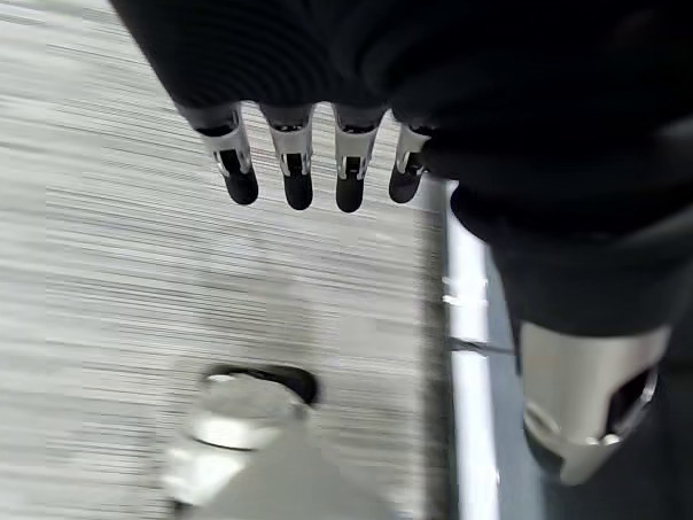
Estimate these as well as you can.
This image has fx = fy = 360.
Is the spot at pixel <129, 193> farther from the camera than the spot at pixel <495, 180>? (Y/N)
Y

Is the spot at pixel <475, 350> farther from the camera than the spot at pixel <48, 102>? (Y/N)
N

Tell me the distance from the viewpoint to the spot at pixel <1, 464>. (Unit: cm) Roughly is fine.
Around 47 cm

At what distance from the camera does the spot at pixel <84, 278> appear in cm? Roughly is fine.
Around 56 cm

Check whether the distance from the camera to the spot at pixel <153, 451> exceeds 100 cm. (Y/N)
N

